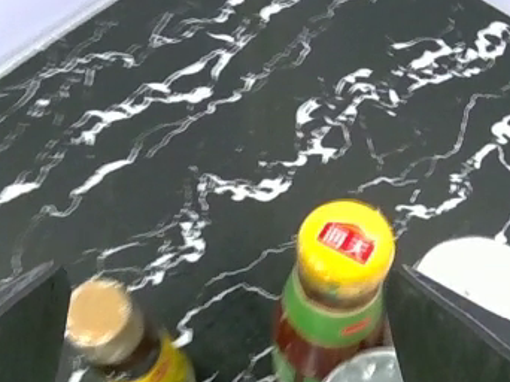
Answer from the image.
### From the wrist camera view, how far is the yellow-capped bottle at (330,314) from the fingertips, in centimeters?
8.7 cm

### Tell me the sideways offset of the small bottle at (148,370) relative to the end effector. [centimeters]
left: 3.5 cm

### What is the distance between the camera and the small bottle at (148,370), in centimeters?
27.2 cm

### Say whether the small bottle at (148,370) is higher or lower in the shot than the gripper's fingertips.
lower

